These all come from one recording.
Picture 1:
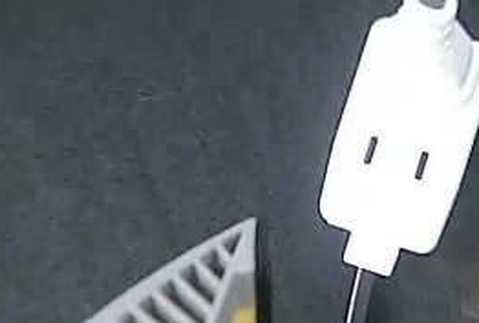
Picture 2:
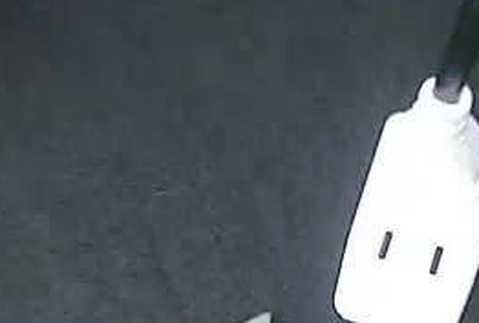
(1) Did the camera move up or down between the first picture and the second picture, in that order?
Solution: up
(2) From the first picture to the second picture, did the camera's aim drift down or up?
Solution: up
